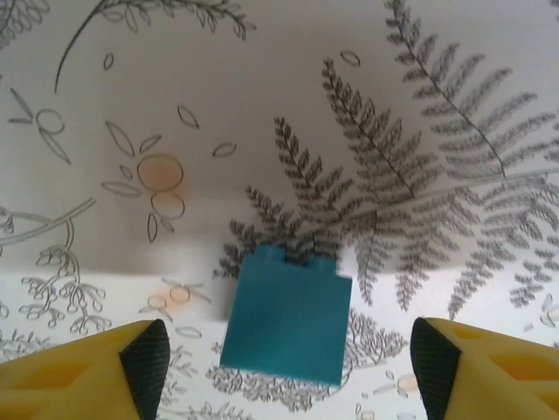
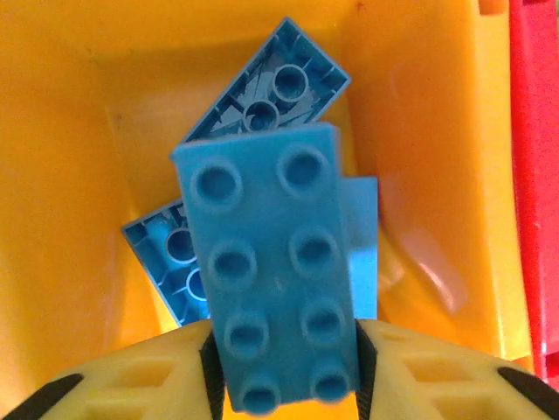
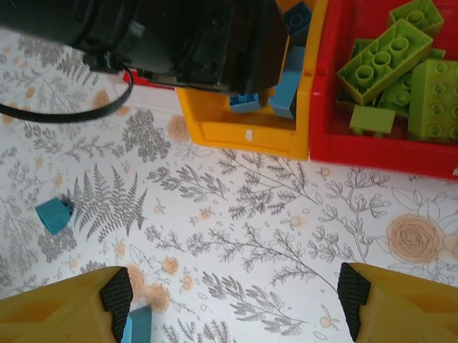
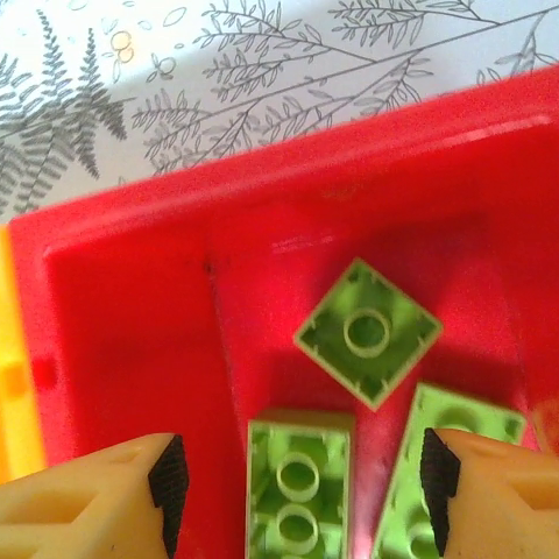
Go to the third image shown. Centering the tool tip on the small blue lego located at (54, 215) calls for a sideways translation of 22.9 centimeters to the left.
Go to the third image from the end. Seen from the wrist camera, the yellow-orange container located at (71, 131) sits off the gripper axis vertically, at 5.0 centimeters up.
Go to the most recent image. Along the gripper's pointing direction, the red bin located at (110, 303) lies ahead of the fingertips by 2.8 centimeters.
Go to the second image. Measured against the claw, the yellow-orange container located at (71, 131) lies left.
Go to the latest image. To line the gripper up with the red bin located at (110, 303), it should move 4.7 centimeters to the left and 2.0 centimeters up.
